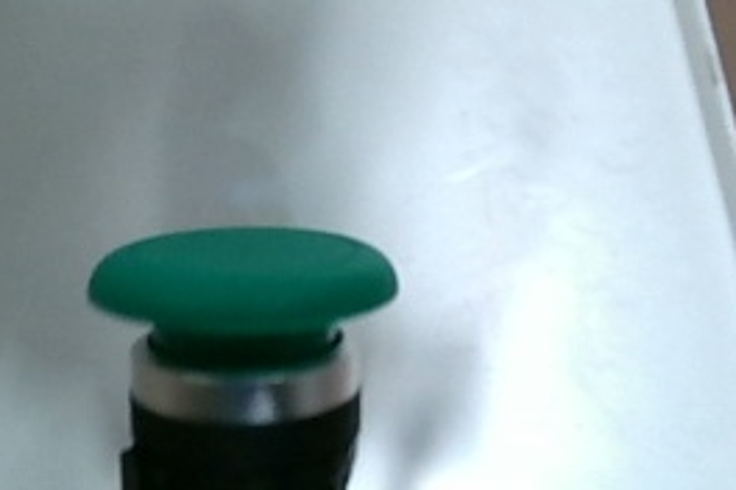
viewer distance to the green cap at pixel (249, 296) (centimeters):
13.6
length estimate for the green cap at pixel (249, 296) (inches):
1.6
